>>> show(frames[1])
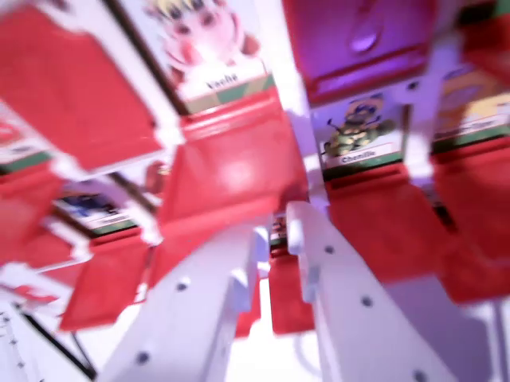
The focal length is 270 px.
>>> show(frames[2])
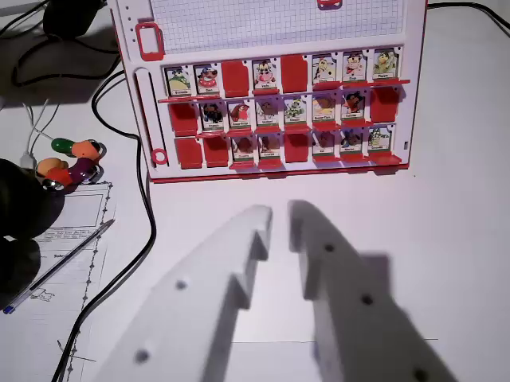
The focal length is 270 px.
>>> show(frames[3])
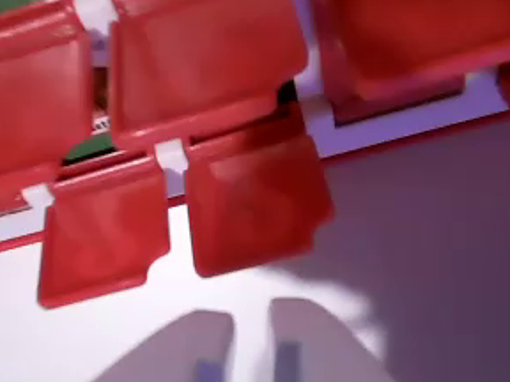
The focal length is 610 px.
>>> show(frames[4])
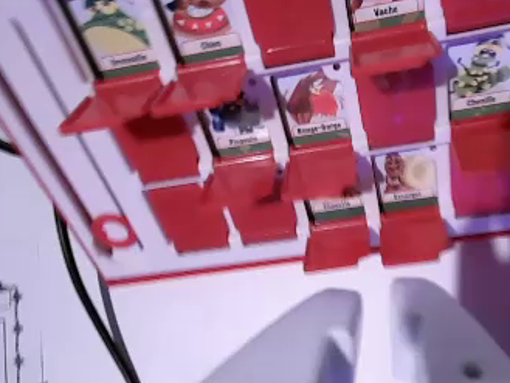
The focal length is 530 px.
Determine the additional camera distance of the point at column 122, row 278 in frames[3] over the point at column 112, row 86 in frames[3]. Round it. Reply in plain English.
Something like 3 centimetres.
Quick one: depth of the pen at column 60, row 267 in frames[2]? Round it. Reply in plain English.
I'd estimate 31 centimetres.
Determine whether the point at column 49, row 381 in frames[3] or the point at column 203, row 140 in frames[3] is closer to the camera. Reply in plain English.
Going with the point at column 203, row 140 in frames[3].
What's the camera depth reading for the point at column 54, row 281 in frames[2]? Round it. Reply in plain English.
The depth is 30 centimetres.
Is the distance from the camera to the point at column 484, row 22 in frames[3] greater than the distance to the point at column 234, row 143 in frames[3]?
no
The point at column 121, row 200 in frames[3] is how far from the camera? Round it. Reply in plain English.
13 centimetres from the camera.
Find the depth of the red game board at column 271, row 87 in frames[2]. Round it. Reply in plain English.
Depth: 30 centimetres.
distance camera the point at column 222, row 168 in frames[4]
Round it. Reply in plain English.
It's about 22 centimetres away.
